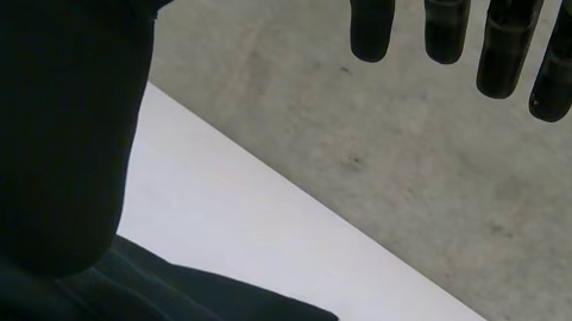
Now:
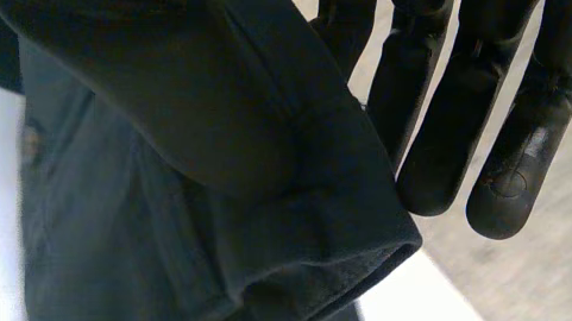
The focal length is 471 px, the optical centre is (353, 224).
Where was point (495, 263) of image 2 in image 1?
[366, 170]
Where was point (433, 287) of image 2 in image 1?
[306, 211]
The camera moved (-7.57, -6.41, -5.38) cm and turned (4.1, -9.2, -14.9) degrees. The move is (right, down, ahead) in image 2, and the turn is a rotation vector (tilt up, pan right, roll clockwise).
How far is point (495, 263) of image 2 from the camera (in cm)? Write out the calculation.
Match in image 1: (366, 170)
Lens distortion: small
Without the rotation = (366, 170) rotated by (-4.1, 9.2, 14.9) degrees = (451, 218)
Shift in y = 218 − 263 = -45 px
Pixels from centre = 218 − 224 = -6 px
Depth = (focal length × move down − pixels from centre × move ahead) / shift = (471 × (-6.41) − (-6) × (-5.38)) / (-45) = (-3019.11 − 32.28) / (-45) = -3051.39 / (-45) = 67.8 cm
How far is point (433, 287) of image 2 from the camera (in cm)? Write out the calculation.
Match in image 1: (306, 211)
Lens distortion: small
Without the rotation = (306, 211) rotated by (-4.1, 9.2, 14.9) degrees = (382, 243)
Shift in x = 382 − 433 = -51 px
Pixels from centre = 382 − 353 = 29 px
Depth = (focal length × move right − pixels from centre × move ahead) / shift = (471 × (-7.57) − 29 × (-5.38)) / (-51) = (-3565.47 − (-156.02)) / (-51) = -3409.45 / (-51) = 66.9 cm
